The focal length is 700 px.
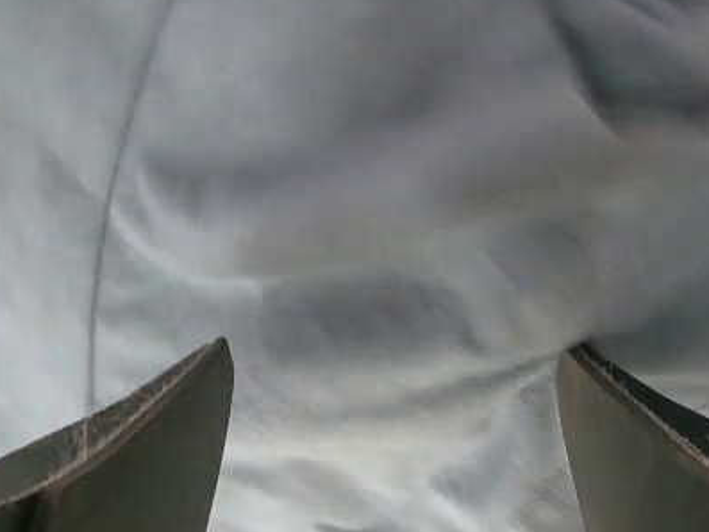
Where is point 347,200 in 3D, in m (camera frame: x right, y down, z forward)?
(-0.001, -0.013, 0.137)

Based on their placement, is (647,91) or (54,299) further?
(54,299)

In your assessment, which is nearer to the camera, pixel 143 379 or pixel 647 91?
pixel 647 91

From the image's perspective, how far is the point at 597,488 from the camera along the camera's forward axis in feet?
0.384

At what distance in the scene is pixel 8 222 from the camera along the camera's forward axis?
191 mm

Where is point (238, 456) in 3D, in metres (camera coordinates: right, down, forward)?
(-0.030, 0.050, 0.184)

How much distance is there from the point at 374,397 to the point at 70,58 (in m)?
0.101

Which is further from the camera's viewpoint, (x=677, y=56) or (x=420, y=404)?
(x=420, y=404)

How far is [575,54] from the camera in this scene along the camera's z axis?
11.4cm

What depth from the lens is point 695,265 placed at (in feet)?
0.402

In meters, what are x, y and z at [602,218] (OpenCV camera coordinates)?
(0.045, -0.009, 0.123)

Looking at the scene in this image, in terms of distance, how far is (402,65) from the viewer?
0.413 ft

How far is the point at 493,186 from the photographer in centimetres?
12.3

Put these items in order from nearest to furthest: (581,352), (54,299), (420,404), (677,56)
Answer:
(677,56) → (581,352) → (420,404) → (54,299)

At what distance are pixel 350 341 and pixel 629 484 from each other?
6.8cm

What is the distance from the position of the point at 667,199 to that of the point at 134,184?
0.383ft

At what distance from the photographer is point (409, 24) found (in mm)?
122

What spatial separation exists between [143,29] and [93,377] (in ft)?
0.350

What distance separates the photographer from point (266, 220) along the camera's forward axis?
14.7 cm

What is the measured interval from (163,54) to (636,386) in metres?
0.113

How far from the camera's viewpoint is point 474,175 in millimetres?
124

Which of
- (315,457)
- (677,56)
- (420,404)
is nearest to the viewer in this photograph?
(677,56)
